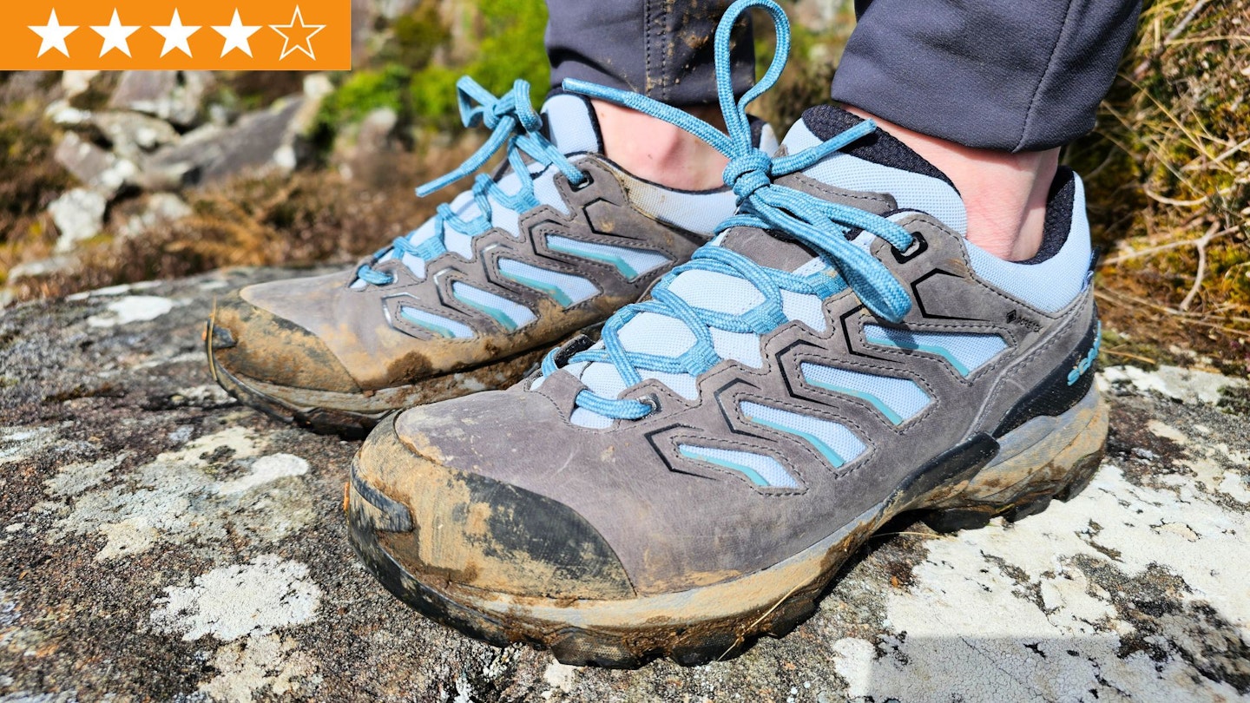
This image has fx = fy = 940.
(1) Can you tell how far the rubber outsole at x=809, y=572 is from the camera? Use centimeters.
Solution: That's 26.8 centimetres.
(2) which of the blue shoelace at x=504, y=134 and the muddy toe cap at x=475, y=527 does the camera see from farther away
Solution: It would be the blue shoelace.
(3) please estimate depth for the hiking shoe at x=465, y=279
Use centimeters.
Solution: Approximately 36.0 centimetres.
